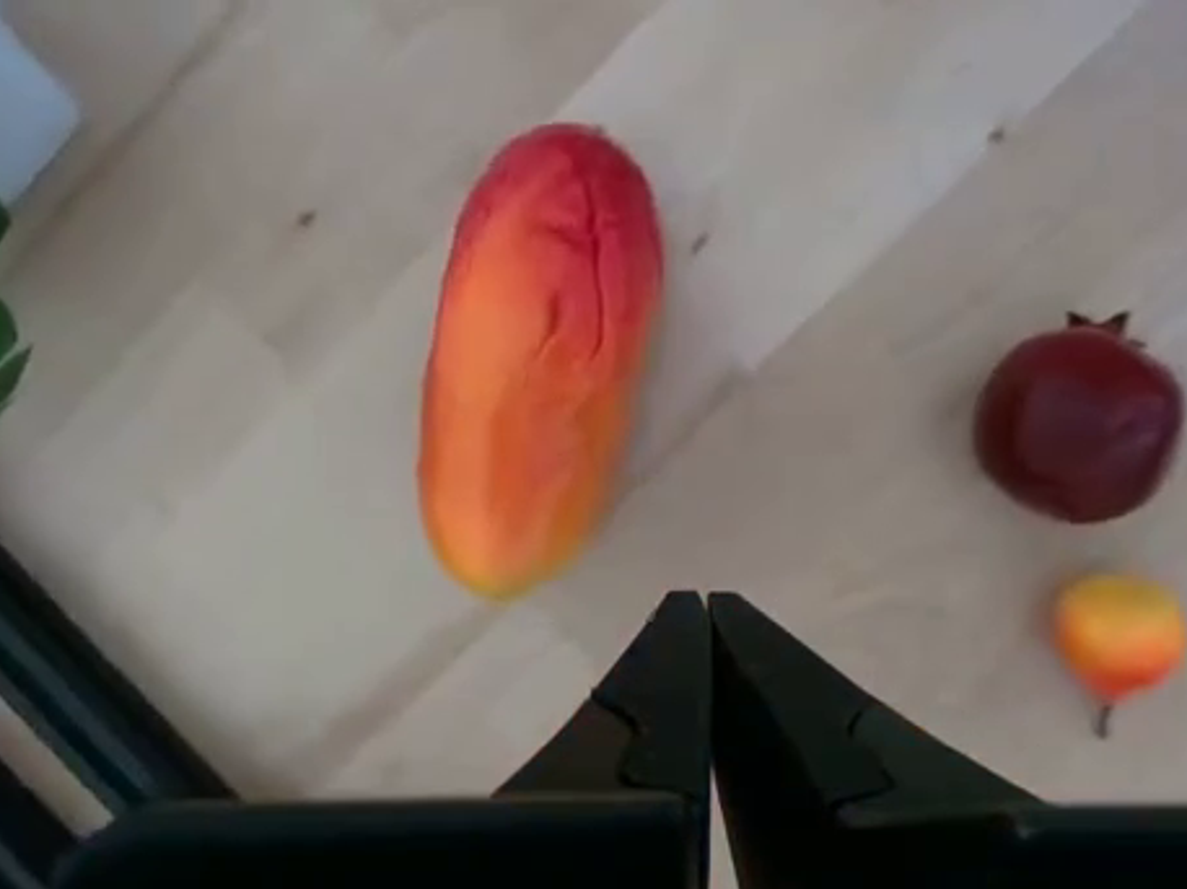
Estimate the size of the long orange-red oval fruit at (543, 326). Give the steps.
Actual size ≈ 11.6 cm
Endpoints: (487, 595), (586, 125)
Size in pixels = √((586 - 487)² + (595 - 125)²) = 480 px
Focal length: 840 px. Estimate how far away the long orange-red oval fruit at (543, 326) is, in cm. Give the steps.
Distance = focal length · actual size / size in pixels = 840 · 11.6 / 480 = 20.3 cm
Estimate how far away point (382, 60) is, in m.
0.24
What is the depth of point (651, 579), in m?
0.25
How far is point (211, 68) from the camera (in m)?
0.25
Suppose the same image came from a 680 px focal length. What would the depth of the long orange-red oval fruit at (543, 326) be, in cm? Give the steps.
Distance = focal length · actual size / size in pixels = 680 · 11.6 / 480 = 16.4 cm
